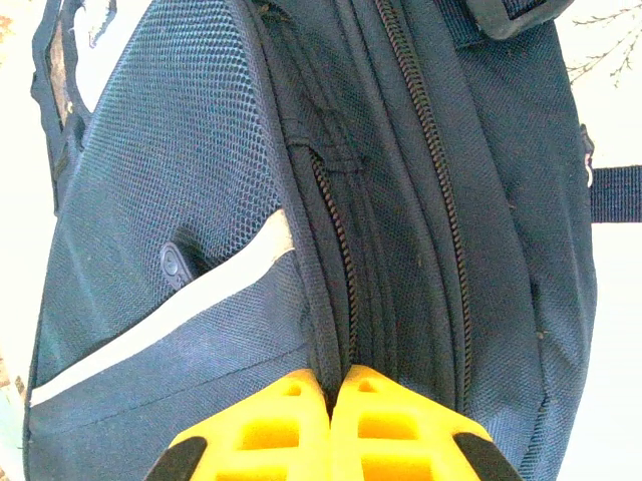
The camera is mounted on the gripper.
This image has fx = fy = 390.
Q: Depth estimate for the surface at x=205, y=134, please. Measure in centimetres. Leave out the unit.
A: 11.1
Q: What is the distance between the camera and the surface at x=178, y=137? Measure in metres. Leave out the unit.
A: 0.120
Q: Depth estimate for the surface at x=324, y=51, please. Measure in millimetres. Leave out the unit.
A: 121
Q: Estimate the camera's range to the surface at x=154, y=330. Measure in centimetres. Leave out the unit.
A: 13.5
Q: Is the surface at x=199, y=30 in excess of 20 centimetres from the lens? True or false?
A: false
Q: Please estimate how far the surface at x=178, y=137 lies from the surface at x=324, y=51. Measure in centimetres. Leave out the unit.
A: 5.3
